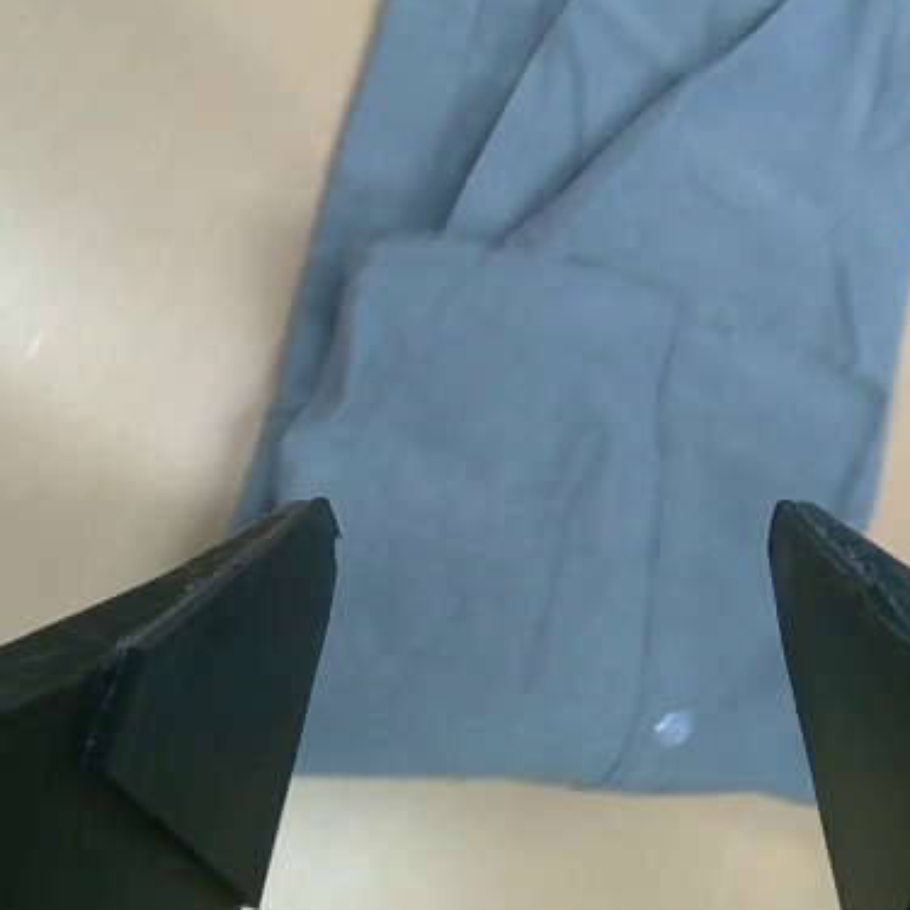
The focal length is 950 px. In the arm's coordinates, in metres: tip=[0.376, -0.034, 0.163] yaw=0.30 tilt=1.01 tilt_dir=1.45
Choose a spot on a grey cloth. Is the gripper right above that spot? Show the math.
Grey cloth: at (656, 112)
Where the gripper would land: (296, 472)
Error right in the image ~ 0.127 m
Error up in the image ~ 0.122 m
Image right, in the arm's axes = (cos(yaw), sin(yaw)) = (cos(0.30), sin(0.30)) = (0.955, 0.296)
Image up, in the arm's axes = (-sin(yaw), cos(yaw)) = (-0.296, 0.955)
Move = error right * image right + error up * image up = 0.127 * (0.955, 0.296) + 0.122 * (-0.296, 0.955) = (0.085, 0.154) m
Goal = tip + move = (0.376, -0.034) + (0.085, 0.154) = (0.461, 0.120) m
Length of the move = sqrt(0.085**2 + 0.154**2) = 0.176 m
Lined up (within 0.02 m)? 0.176 >= 0.02, so no
